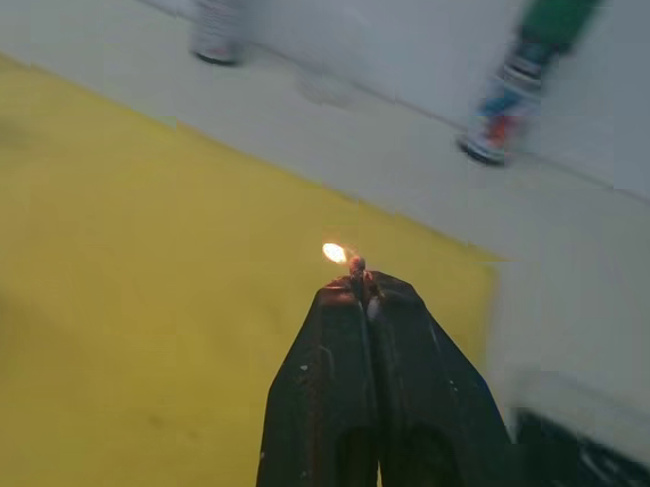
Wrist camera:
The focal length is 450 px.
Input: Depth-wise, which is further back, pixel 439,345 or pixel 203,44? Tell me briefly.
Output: Pixel 203,44 lies farther out.
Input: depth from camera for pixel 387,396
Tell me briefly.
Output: Depth: 6.3 centimeters.
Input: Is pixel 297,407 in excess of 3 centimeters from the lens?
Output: Yep
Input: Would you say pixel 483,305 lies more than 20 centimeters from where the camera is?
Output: Yep
